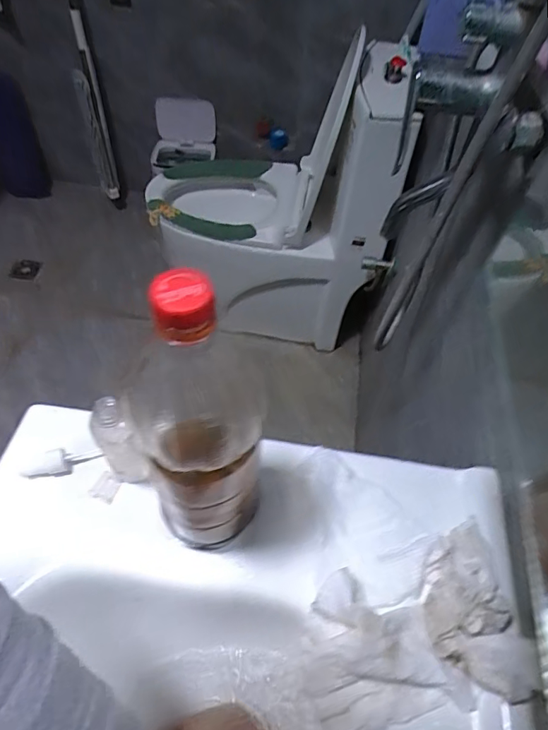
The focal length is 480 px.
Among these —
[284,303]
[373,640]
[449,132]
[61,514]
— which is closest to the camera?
[373,640]

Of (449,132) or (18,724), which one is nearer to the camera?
(18,724)

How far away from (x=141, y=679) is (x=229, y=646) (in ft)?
0.283

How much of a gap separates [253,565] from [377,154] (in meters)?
0.942

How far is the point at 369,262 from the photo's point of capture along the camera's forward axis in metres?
1.229

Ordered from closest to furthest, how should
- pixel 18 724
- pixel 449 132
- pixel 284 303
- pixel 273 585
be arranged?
pixel 18 724
pixel 273 585
pixel 449 132
pixel 284 303

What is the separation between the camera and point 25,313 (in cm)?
163.1

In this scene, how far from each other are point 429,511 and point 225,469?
0.238 m

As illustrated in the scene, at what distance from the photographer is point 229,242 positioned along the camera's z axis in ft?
4.160

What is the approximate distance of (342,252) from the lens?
49.99 inches

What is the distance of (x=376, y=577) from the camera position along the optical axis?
1.352ft

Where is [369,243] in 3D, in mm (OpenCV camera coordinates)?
(246, -313, 1247)

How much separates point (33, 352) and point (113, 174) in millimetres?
655

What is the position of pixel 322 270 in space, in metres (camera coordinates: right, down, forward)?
(0.133, -0.259, 1.332)

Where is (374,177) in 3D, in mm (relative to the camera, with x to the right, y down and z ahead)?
(233, -434, 1121)

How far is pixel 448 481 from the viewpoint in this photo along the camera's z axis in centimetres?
47.3

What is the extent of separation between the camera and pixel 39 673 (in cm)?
25.4

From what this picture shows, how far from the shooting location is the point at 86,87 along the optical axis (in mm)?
1399

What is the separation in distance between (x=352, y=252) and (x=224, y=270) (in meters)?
0.355

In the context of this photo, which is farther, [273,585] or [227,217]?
[227,217]

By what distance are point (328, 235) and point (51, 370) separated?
3.097 feet

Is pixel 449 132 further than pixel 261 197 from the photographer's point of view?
No

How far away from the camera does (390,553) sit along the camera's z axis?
16.55 inches
